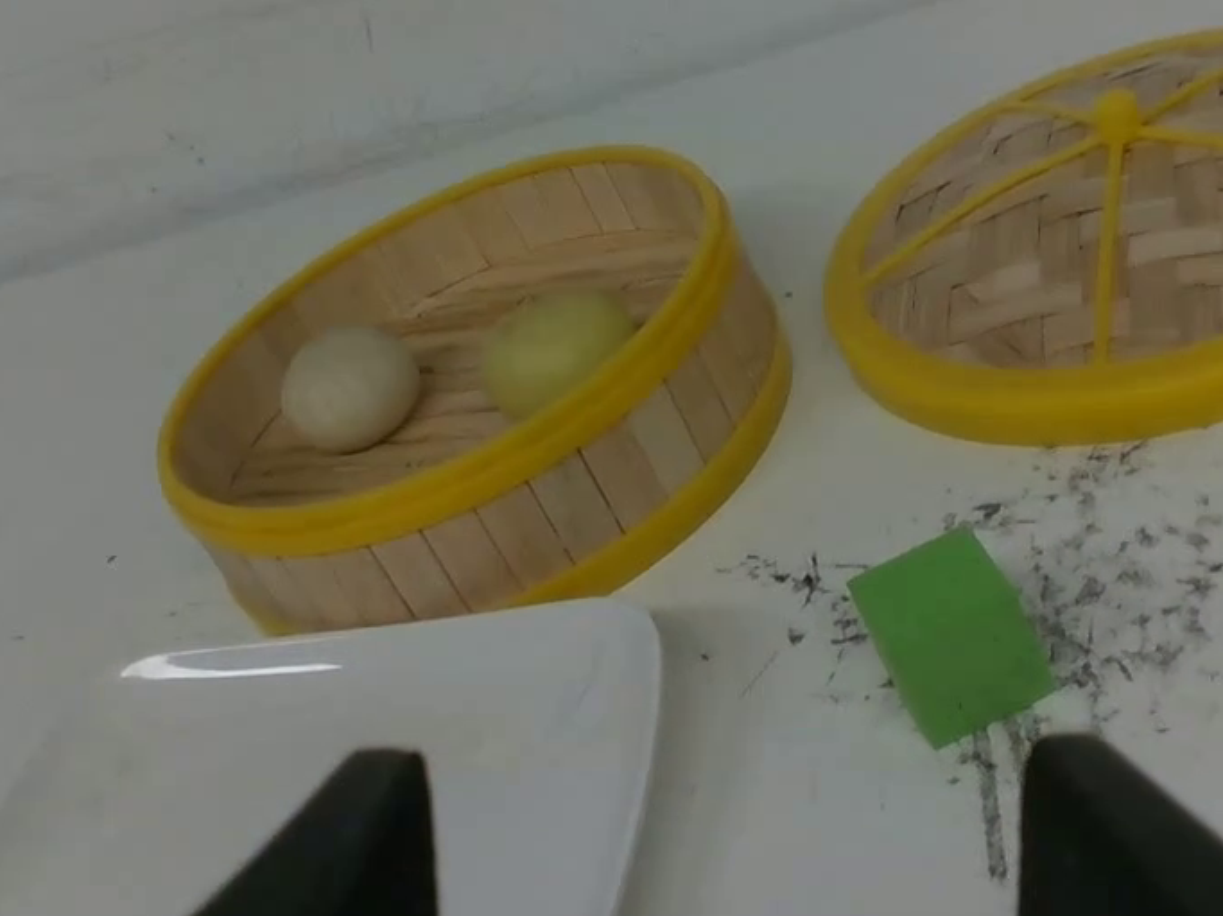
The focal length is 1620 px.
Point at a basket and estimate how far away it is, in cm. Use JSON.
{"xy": [488, 513], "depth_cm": 49.4}
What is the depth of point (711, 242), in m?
0.534
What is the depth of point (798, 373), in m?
0.576
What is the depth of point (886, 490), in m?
0.501
